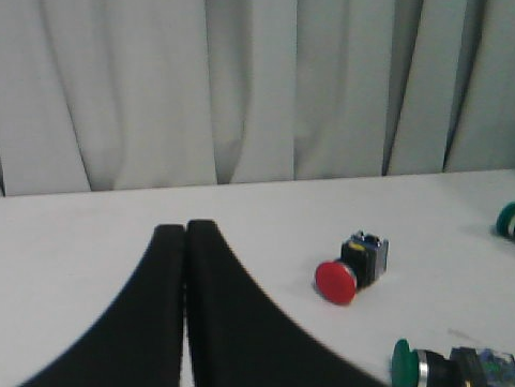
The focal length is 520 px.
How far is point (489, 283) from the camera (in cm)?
51.9
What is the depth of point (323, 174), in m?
0.715
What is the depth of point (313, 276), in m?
0.535
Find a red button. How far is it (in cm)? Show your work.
Location: (336, 282)
Endpoints: (316, 283), (356, 283)
Size in pixels = 356 - 316 = 40 px
Actual size ≈ 3.8 cm
Depth = focal length · actual size / size in pixels = 520 · 3.8 / 40 = 49.4 cm
